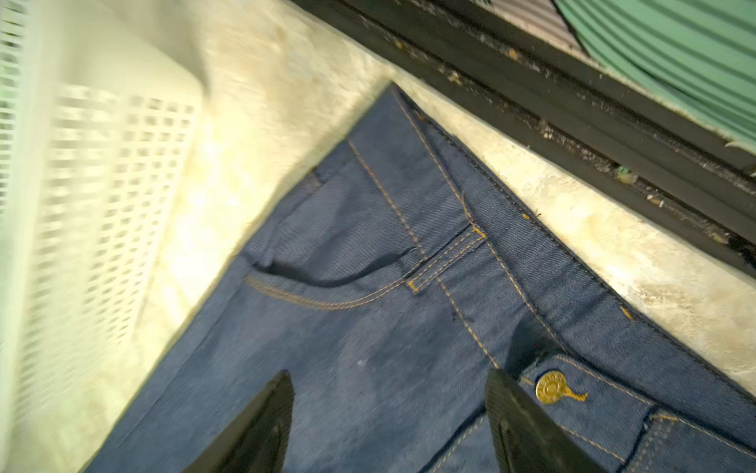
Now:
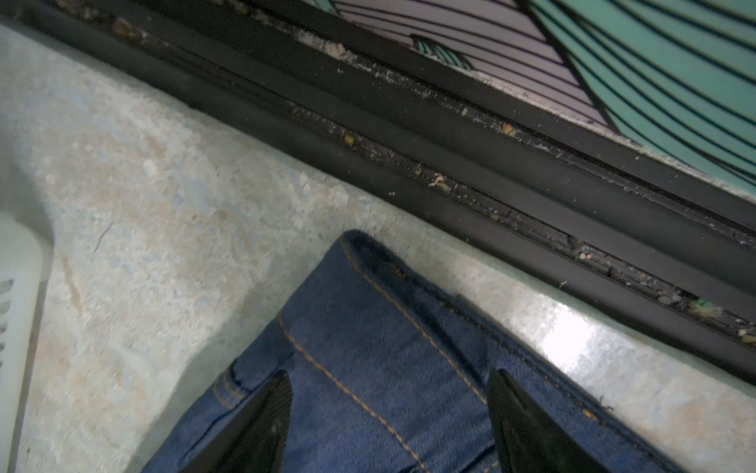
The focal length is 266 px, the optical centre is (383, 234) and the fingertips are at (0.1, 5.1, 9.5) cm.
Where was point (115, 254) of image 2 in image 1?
[246, 106]
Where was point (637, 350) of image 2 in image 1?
[562, 178]
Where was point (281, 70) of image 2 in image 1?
out of view
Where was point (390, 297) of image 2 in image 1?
[413, 124]
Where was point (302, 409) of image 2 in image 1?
[351, 198]
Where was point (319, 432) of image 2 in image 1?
[359, 214]
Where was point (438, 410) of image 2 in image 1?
[432, 208]
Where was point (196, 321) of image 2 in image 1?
[289, 152]
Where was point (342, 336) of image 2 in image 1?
[381, 146]
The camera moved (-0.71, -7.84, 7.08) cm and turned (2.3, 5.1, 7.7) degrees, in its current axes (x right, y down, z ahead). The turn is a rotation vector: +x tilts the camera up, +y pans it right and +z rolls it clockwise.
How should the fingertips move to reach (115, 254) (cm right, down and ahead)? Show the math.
Same point in image 1: (246, 106)
Lens distortion: small, but non-square pixels can throw off triangulation
Estimated depth ≈ 12.8 cm
Right of the camera = (x − centre x) × depth ÷ focal length = (115 − 383) × 12.8 ÷ 266 = -12.9 cm
Down from the camera = (y − centre y) × depth ÷ focal length = (254 − 234) × 12.8 ÷ 266 = 1.0 cm
From the fingertips = (right, down, depth) − fingertips = (-12.9, 1.0, 12.8) − (0.1, 5.1, 9.5) = (-13.0, -4.1, 3.3) cm
Between the fingers? no
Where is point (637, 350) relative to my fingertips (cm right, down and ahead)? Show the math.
Same point in image 1: (562, 178)
Lens distortion: small
Corrected for the turn = (562, 178) rotated by (-2.3, -5.1, -7.7) degrees = (520, 171)
Disparity in y = 171 − 350 = -179 px
Pixels from centre = 171 − 234 = -63 px
Depth = (focal length × move down − pixels from centre × move ahead) ÷ disparity = (266 × (-7.84) − (-63) × 7.08) ÷ (-179) = (-2085.44 − (-446.04)) ÷ (-179) = -1639.4 ÷ (-179) = 9.2 cm
Right of the camera ≈ 8.8 cm
Down from the camera ≈ 3.7 cm
From the fingertips = (right, down, depth) − fingertips = (8.8, 3.7, 9.2) − (0.1, 5.1, 9.5) = (8.7, -1.4, -0.3) cm
Between the fingers? no
